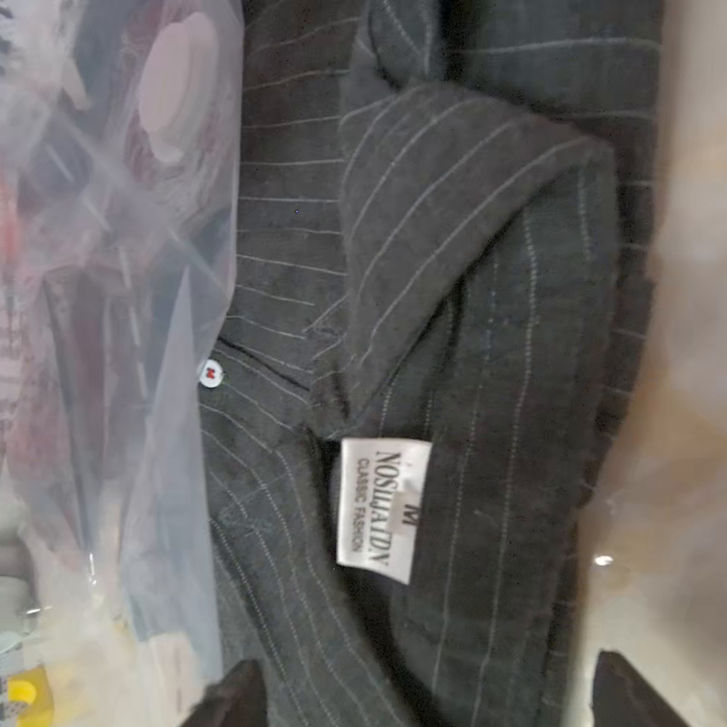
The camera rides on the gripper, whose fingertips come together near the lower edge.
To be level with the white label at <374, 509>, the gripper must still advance 5.1 centimeters.
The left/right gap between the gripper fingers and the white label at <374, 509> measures 1.5 centimeters left.
